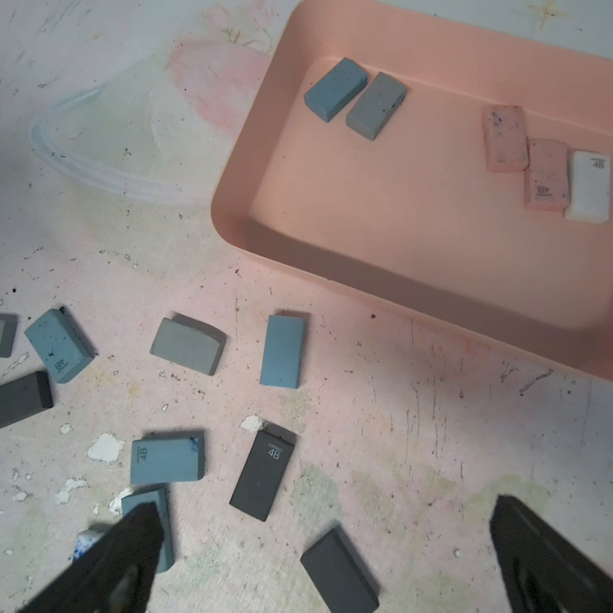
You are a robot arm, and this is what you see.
> How much lateral travel brings the tool tip in line with the blue eraser at pixel (342, 84), in inches?
Measured sideways from the fingers, the position of the blue eraser at pixel (342, 84) is 0.7 in right.
> How would the gripper need to translate, in its own coordinates, for its tips to touch the white eraser at pixel (590, 169), in inches?
To bring the fingertips to the white eraser at pixel (590, 169), the gripper must move 7.5 in right, 2.6 in up and 7.8 in forward.
> Measure the gap from the fingertips to the pink eraser at pixel (505, 135). Answer in inches.
The distance from the fingertips to the pink eraser at pixel (505, 135) is 10.6 in.
> What is the depth gap between the gripper fingertips and the black eraser at pixel (263, 471), along the approach direction only, in inches?
Along the gripper's pointing direction, the black eraser at pixel (263, 471) lies ahead of the fingertips by 3.6 in.
